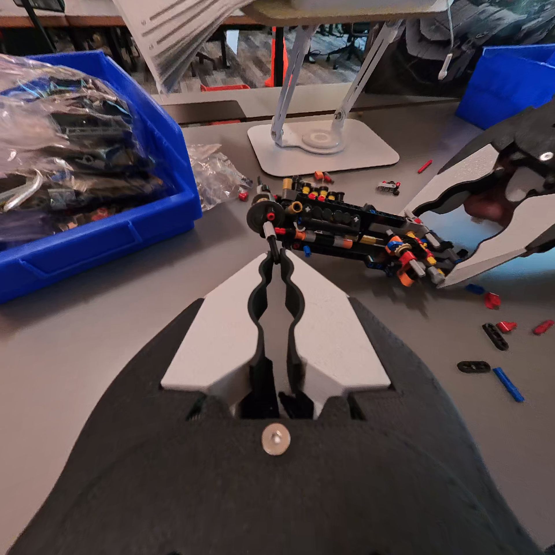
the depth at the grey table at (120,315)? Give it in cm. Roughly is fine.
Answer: 20 cm
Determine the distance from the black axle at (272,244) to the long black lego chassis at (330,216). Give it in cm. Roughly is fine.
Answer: 6 cm
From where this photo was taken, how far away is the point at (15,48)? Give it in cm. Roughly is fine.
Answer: 107 cm
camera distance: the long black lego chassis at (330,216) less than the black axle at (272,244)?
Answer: No
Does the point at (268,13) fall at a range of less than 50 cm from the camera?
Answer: Yes
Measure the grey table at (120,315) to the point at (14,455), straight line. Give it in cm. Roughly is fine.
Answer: 10 cm
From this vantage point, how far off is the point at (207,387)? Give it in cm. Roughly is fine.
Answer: 6 cm
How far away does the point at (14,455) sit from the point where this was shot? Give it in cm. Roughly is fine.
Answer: 14 cm
